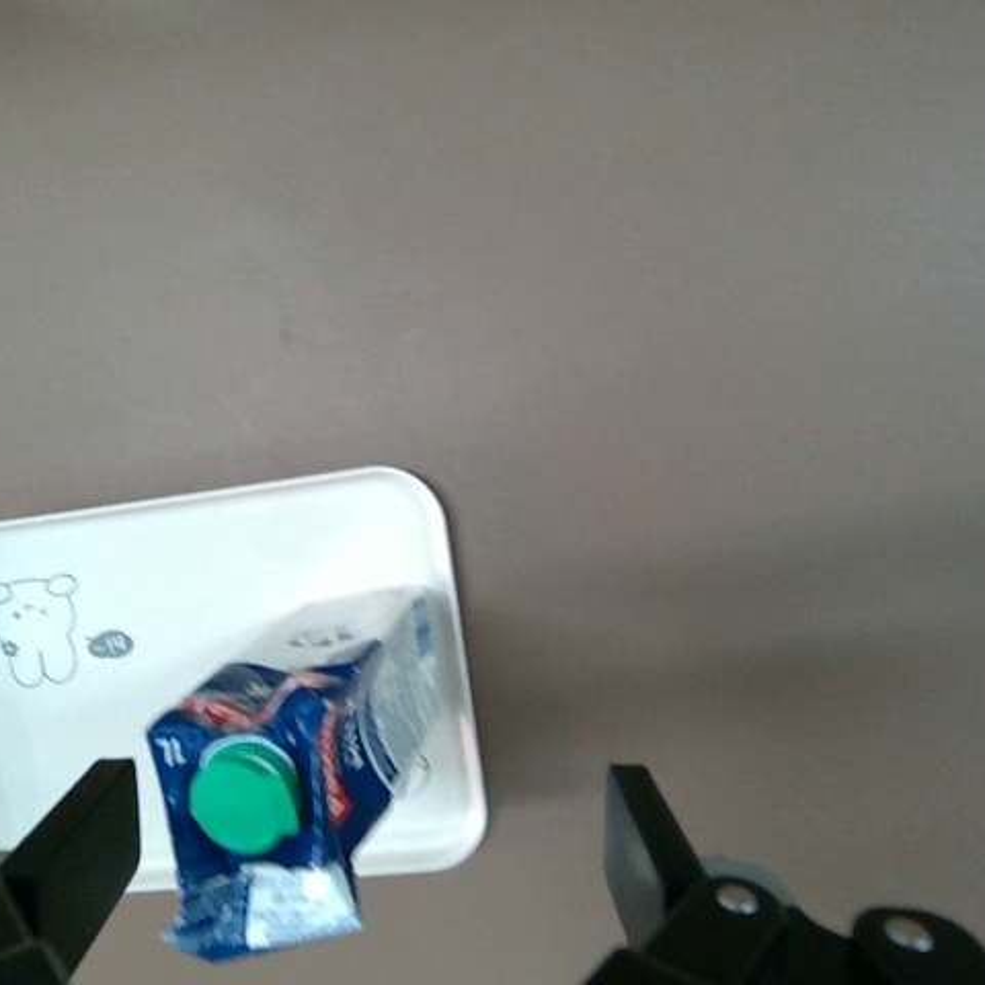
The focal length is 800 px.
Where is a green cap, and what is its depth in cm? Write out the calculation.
Position in the image: (247, 784)
Edges: (244, 739), (244, 854)
Span in pixels = 854 - 739 = 115 px
Real span ≈ 3.3 cm
Depth = focal length · real span / span in pixels = 800 · 3.3 / 115 = 23.0 cm
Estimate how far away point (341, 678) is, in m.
0.287
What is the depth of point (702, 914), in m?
0.102
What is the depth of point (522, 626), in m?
0.426
